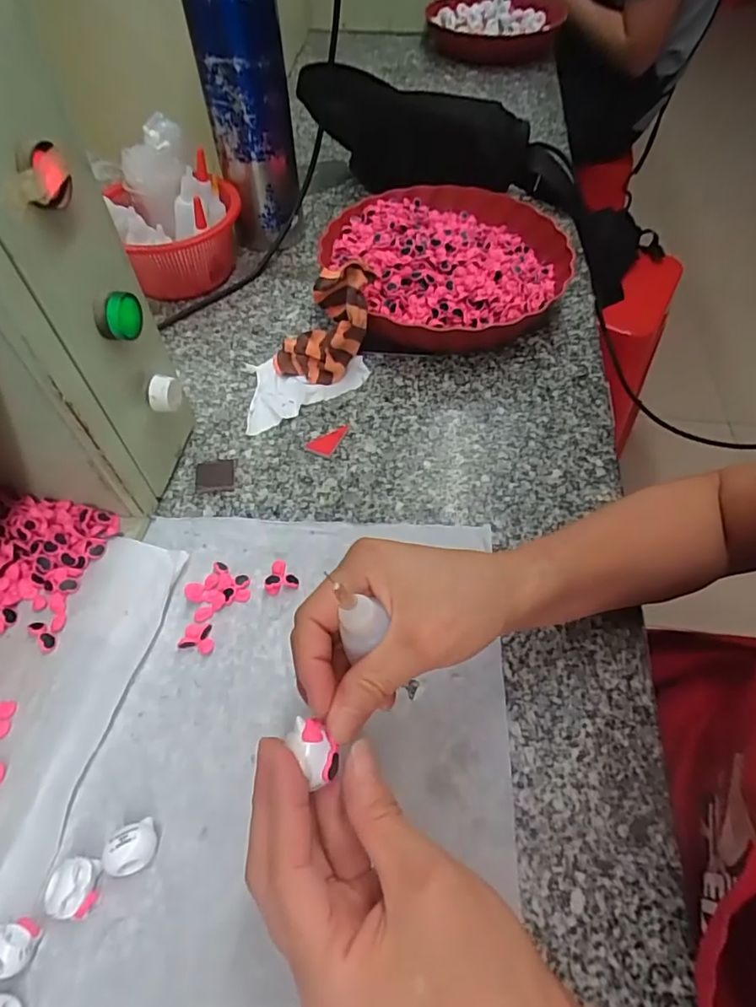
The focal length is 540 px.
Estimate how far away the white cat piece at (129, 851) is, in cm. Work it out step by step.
Edge pixels: (130, 823), (130, 876)
Physical size: about 2.8 cm
Size in the image = 876 - 823 = 53 px
Depth = focal length * physical size / size in the image = 540 * 2.8 / 53 = 28.5 cm
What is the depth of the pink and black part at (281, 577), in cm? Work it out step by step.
Edge pixels: (276, 560), (276, 595)
Physical size: about 2.4 cm
Size in the image = 595 - 560 = 35 px
Depth = focal length * physical size / size in the image = 540 * 2.4 / 35 = 37.0 cm
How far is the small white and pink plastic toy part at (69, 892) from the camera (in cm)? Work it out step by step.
Edge pixels: (72, 857), (72, 920)
Physical size: about 3.2 cm
Size in the image = 920 - 857 = 63 px
Depth = focal length * physical size / size in the image = 540 * 3.2 / 63 = 27.4 cm
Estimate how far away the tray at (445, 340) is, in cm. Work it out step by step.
Edge pixels: (319, 264), (575, 254)
Physical size: about 26.2 cm
Size in the image = sqrt((575 - 319)^2 + (264 - 254)^2) = 256 px
Depth = focal length * physical size / size in the image = 540 * 26.2 / 256 = 55.3 cm
